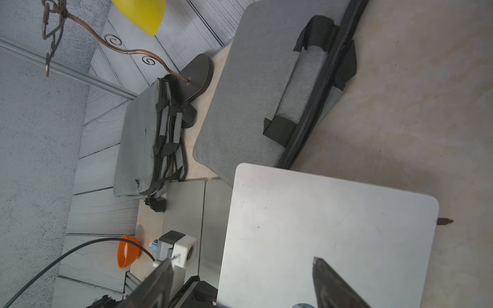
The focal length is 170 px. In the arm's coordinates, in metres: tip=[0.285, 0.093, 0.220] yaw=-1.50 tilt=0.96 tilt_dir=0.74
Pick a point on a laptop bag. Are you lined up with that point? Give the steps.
Laptop bag: at (253, 93)
Where the gripper would land, going straight down: (316, 235)
Gap right in the image ≈ -0.121 m
Gap up in the image ≈ 0.228 m
Image right, in the arm's axes = (cos(yaw), sin(yaw)) = (cos(-1.50), sin(-1.50)) = (0.071, -0.997)
Image up, in the arm's axes = (-sin(yaw), cos(yaw)) = (0.997, 0.071)
Move = gap right × image right + gap up × image up = -0.121 × (0.071, -0.997) + 0.228 × (0.997, 0.071) = (0.219, 0.137) m
Goal = tip + move = (0.285, 0.093) + (0.219, 0.137) = (0.504, 0.230) m
Distance to move = √(0.219² + 0.137²) = 0.258 m
Lined up (within 0.02 m)? 0.258 ≥ 0.02, so no
